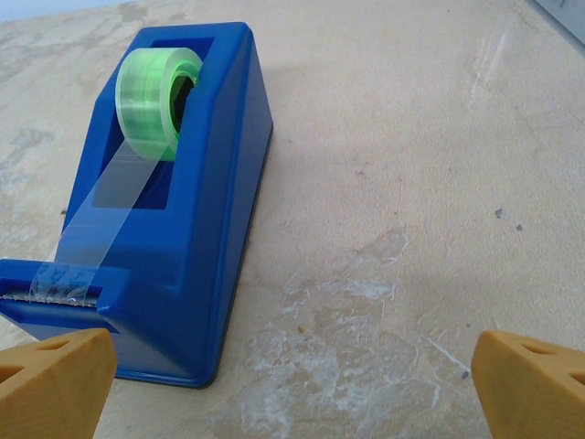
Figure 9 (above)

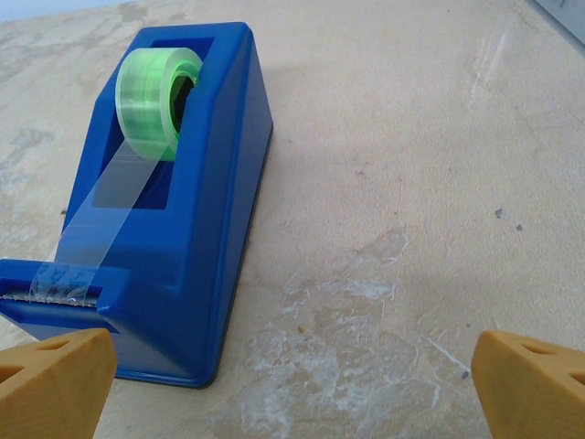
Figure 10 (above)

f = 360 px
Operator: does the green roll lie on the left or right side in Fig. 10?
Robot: left
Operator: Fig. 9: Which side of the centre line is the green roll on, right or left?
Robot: left
